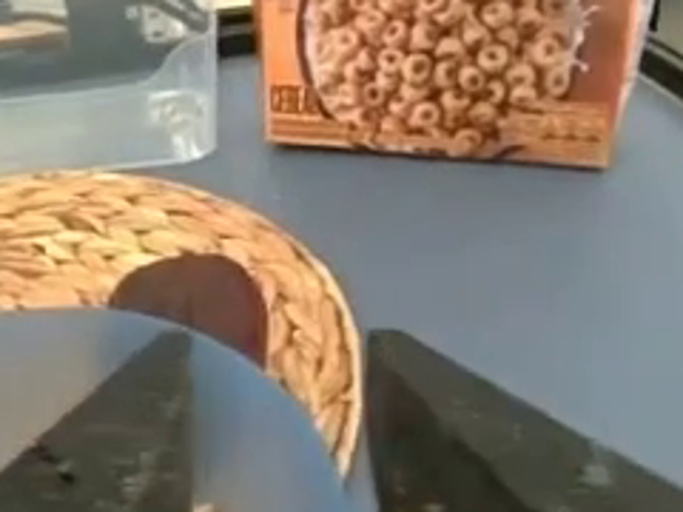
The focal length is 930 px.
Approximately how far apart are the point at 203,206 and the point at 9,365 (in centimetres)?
21.7

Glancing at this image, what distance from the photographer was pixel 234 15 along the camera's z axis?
0.763 metres

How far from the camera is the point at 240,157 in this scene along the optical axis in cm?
55.9

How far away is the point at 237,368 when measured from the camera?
27.3 centimetres

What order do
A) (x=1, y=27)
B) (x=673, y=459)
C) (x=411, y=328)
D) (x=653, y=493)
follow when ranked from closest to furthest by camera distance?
(x=653, y=493)
(x=673, y=459)
(x=411, y=328)
(x=1, y=27)

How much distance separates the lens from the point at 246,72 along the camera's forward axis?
2.257 ft

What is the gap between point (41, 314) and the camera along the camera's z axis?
28.3 centimetres

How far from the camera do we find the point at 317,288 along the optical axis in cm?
42.1

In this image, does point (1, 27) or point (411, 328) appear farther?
point (1, 27)

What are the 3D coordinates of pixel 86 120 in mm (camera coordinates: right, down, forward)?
(-152, -80, 529)

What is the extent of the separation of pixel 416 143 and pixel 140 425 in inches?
18.71

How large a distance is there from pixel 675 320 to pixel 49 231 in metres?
0.299

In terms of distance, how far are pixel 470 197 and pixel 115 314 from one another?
0.265m

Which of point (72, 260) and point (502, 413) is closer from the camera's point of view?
point (502, 413)

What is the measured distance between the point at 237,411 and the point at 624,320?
0.201 m

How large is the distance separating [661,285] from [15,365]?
11.11 inches

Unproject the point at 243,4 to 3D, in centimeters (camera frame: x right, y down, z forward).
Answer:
(-8.6, -21.8, 78.3)

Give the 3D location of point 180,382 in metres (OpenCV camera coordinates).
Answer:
(-0.016, 0.012, 0.089)

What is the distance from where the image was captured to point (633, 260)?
0.449 metres

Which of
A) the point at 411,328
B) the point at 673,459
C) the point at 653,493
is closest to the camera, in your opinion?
the point at 653,493

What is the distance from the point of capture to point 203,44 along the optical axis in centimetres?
52.0

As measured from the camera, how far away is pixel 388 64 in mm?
529

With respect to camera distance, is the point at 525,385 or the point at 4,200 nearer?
the point at 525,385
